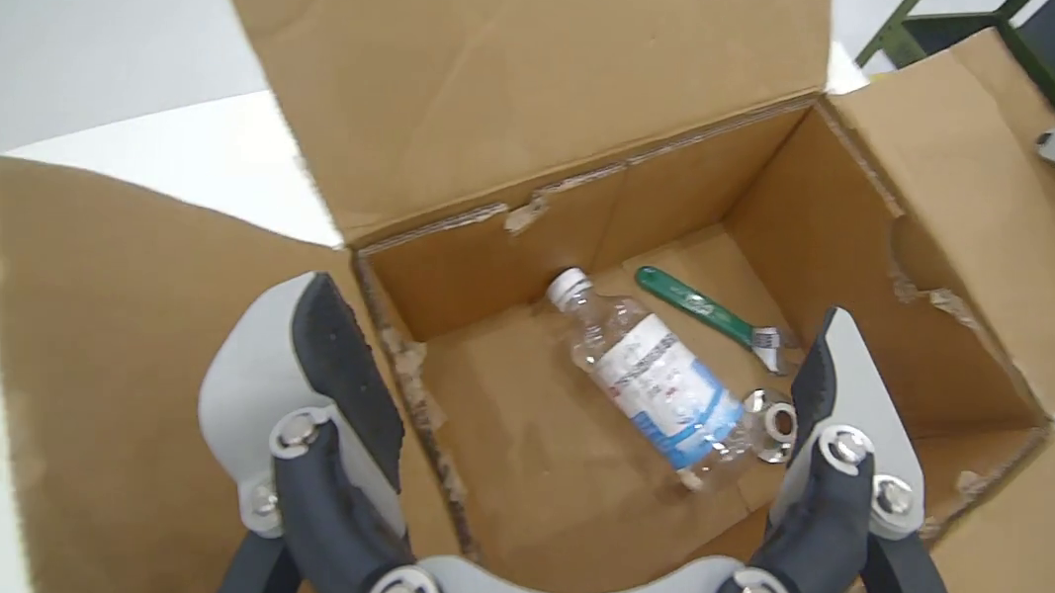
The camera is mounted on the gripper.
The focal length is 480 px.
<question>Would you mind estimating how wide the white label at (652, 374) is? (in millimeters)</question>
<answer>58 mm.</answer>
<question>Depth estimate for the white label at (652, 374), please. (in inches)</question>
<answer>11.8 in.</answer>
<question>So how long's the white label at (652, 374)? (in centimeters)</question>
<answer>8.8 cm.</answer>
